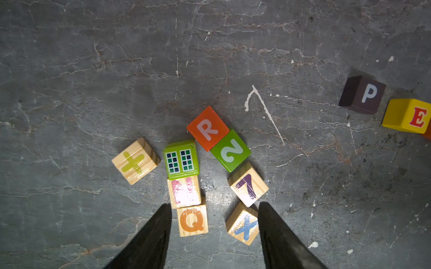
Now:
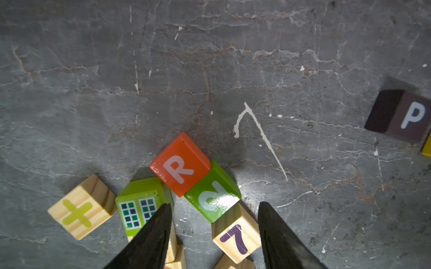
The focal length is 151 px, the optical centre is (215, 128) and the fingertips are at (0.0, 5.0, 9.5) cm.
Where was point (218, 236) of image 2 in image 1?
[234, 183]
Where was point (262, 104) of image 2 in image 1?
[265, 87]
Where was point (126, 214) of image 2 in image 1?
[170, 162]
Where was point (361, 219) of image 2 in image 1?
[341, 178]
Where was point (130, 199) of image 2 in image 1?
[173, 150]
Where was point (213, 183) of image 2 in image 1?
[232, 141]
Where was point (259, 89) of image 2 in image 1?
[262, 75]
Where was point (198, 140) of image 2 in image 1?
[219, 112]
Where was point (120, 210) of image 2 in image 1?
[166, 159]
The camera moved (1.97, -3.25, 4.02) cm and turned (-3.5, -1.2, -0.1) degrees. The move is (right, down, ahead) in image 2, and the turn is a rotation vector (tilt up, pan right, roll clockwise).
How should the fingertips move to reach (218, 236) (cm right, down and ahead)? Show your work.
In image 1: (234, 183)
Lens distortion: small
Corrected for the turn = (234, 183) rotated by (3.5, 1.2, 0.1) degrees = (237, 173)
Shift in y = 173 - 236 = -63 px
Pixels from centre = 173 - 128 = 45 px
Depth = (focal length * move down - pixels from centre * move ahead) / shift = (151 * (-3.25) - 45 * 4.02) / (-63) = (-490.75 - 180.9) / (-63) = -671.65 / (-63) = 10.7 cm
Right of the camera ~ 0.3 cm
Down from the camera ~ 7.2 cm
From the fingertips = (right, down, depth) - fingertips = (0.3, 7.2, 10.7) - (0.0, 5.0, 9.5) = (0.3, 2.2, 1.2) cm
Would the fingertips close on that exact spot? no
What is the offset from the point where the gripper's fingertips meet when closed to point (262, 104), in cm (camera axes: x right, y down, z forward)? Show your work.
In image 1: (265, 87)
Lens distortion: small
Corrected for the turn = (265, 87) rotated by (3.5, 1.2, 0.1) degrees = (270, 77)
Shift in y = 77 - 104 = -27 px
Pixels from centre = 77 - 128 = -51 px
Depth = (focal length * move down - pixels from centre * move ahead) / shift = (151 * (-3.25) - (-51) * 4.02) / (-27) = (-490.75 - (-205.02)) / (-27) = -285.73 / (-27) = 10.6 cm
Right of the camera ~ 3.3 cm
Down from the camera ~ -1.5 cm
From the fingertips = (right, down, depth) - fingertips = (3.3, -1.5, 10.6) - (0.0, 5.0, 9.5) = (3.3, -6.5, 1.1) cm
Would the fingertips close on that exact spot? no
